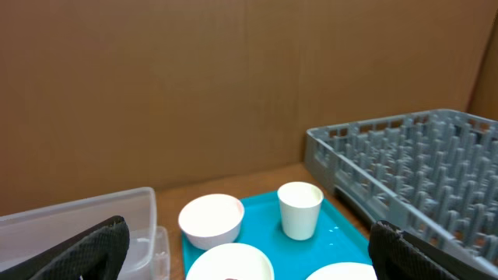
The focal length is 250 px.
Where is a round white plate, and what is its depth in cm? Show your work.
Position in the image: (234, 260)
Opposite edges: (195, 261), (269, 261)
Size in pixels = 269 - 195 = 74 px
True size ≈ 10.8 cm
Depth = focal length · true size / size in pixels = 250 · 10.8 / 74 = 36.5 cm
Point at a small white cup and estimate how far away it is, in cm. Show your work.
Position in the image: (299, 194)
Opposite edges: (300, 182), (300, 239)
Size in pixels = 239 - 182 = 57 px
True size ≈ 10.2 cm
Depth = focal length · true size / size in pixels = 250 · 10.2 / 57 = 44.7 cm
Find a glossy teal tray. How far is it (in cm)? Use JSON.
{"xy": [338, 244], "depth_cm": 44.2}
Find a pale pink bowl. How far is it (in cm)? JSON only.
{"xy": [212, 215], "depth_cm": 51.2}
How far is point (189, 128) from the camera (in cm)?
60.9
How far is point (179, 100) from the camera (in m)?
0.577
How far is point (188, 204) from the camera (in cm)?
49.3
